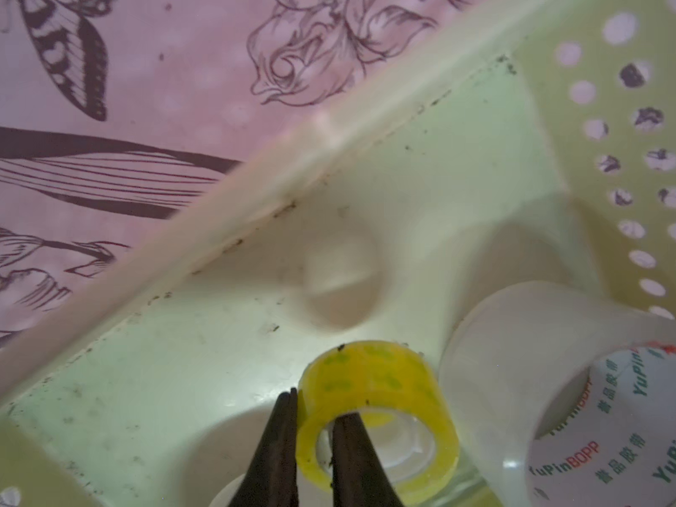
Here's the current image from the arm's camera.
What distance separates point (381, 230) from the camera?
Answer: 5.1 inches
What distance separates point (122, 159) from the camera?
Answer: 4.1 inches
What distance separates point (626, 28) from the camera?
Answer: 3.7 inches
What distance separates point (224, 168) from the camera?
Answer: 4.4 inches
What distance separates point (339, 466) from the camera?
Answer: 2.6 inches
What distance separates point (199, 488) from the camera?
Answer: 5.3 inches
